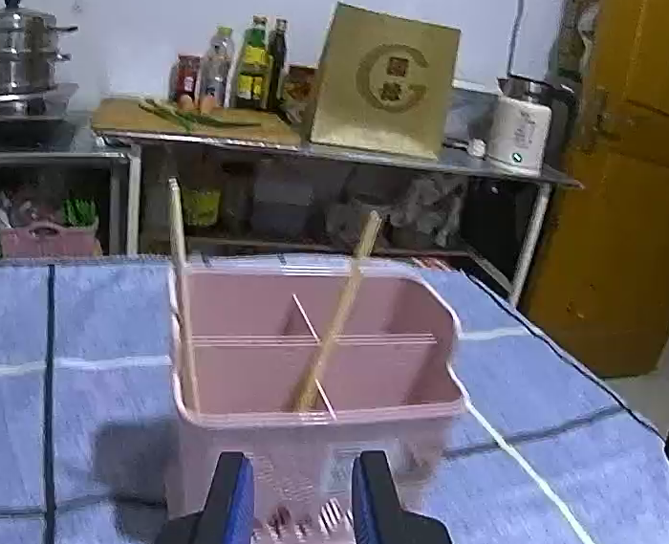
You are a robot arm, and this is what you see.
What's the range from the camera to the yellow door at (x=649, y=79)?
[A] 0.782 meters
[B] 1.481 meters
Answer: [B] 1.481 meters
How far apart, point to point, are the pink divided utensil holder at (x=316, y=385) and the yellow door at (x=649, y=79)?
[A] 1.638 meters
[B] 2.578 meters
Answer: [A] 1.638 meters
farther from camera: the steamer pot at (x=10, y=48) than the pink divided utensil holder at (x=316, y=385)?
[A] No
[B] Yes
Answer: [B] Yes
How far off is the steamer pot at (x=10, y=48) from the gold box at (x=379, y=79)?
[A] 0.807 meters
[B] 1.144 meters
Answer: [A] 0.807 meters
